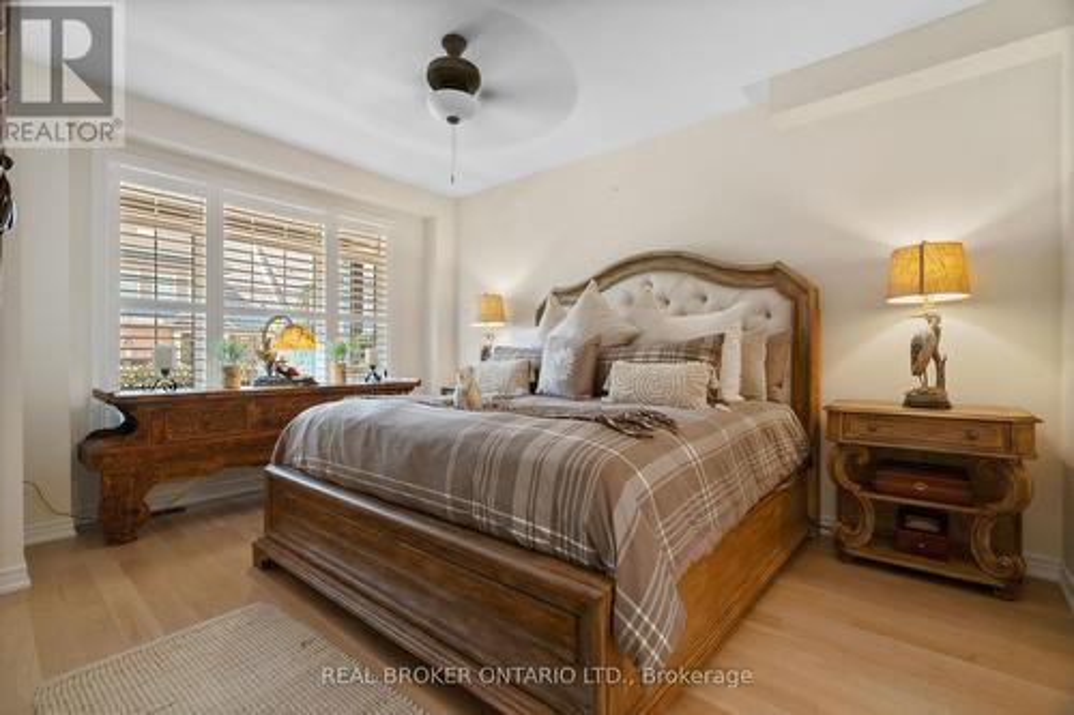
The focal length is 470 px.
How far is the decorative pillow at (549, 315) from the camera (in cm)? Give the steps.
Endpoints: (555, 293), (539, 345)
Actual span: about 41.5 cm
Apparent span = sqrt((555 - 539)^2 + (345 - 293)^2) = 54 px
Distance from the camera = focal length * actual span / apparent span = 470 * 41.5 / 54 = 361.2 cm
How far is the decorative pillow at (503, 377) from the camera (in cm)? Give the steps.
Endpoints: (474, 377), (531, 377)
Actual span: about 36.8 cm
Apparent span = 531 - 474 = 57 px
Distance from the camera = focal length * actual span / apparent span = 470 * 36.8 / 57 = 303.4 cm
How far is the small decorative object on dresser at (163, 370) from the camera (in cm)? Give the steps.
Endpoints: (167, 344), (164, 390)
Actual span: about 28.8 cm
Apparent span = sqrt((167 - 164)^2 + (390 - 344)^2) = 46 px
Distance from the camera = focal length * actual span / apparent span = 470 * 28.8 / 46 = 294.3 cm
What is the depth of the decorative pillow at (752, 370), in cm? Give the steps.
Endpoints: (754, 331), (754, 400)
Actual span: about 38.1 cm
Apparent span = 400 - 331 = 69 px
Distance from the camera = focal length * actual span / apparent span = 470 * 38.1 / 69 = 259.5 cm
